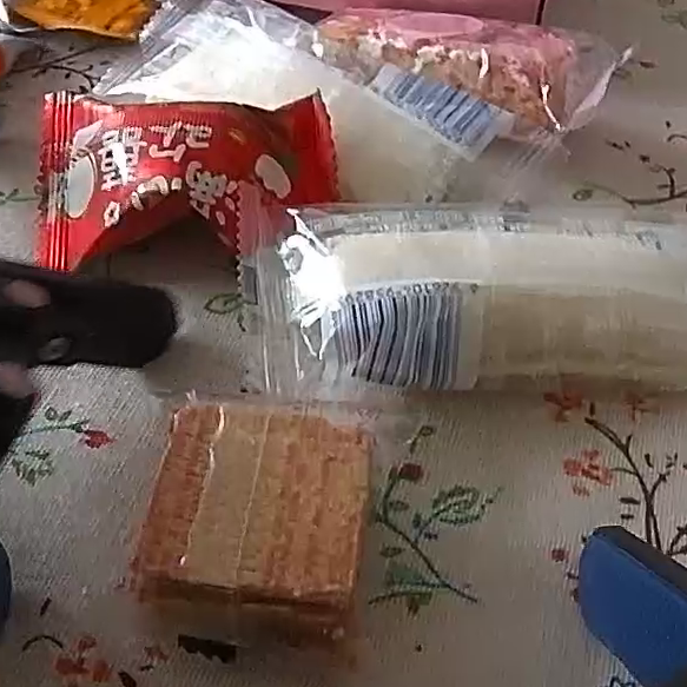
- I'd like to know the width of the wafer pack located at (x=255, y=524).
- about 3.5 cm
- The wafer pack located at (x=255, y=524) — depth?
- about 13.6 cm
